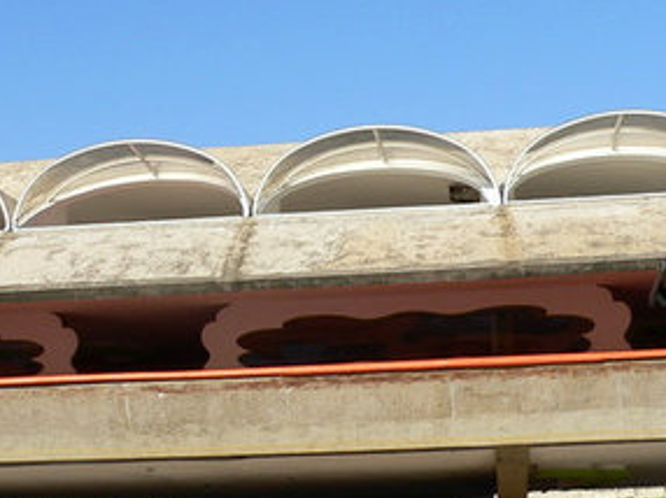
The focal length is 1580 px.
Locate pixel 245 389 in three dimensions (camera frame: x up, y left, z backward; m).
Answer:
(-2.18, 1.35, -24.57)

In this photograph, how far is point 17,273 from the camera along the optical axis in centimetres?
2472

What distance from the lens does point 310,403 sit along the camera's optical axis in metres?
24.6

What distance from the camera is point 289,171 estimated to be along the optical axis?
2730 centimetres

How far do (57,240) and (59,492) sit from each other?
8.25 meters

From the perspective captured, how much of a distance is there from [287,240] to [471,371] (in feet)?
11.9

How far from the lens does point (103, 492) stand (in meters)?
32.9

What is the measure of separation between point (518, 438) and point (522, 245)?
294cm

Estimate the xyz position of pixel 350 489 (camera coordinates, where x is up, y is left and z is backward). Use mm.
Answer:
(-5048, -352, -33474)

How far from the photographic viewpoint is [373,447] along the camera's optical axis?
80.8 feet

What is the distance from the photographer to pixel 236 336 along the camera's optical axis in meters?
25.5

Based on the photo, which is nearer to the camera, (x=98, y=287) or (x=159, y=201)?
(x=98, y=287)

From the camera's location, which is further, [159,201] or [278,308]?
[159,201]

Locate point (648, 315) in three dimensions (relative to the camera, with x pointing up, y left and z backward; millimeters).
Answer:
(-1126, -5329, -27696)

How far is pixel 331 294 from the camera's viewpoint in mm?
24931

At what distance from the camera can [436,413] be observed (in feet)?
80.5

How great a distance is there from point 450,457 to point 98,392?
19.4ft

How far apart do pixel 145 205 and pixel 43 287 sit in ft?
21.3

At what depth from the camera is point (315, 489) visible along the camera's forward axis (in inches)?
1293

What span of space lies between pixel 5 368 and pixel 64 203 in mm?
3498
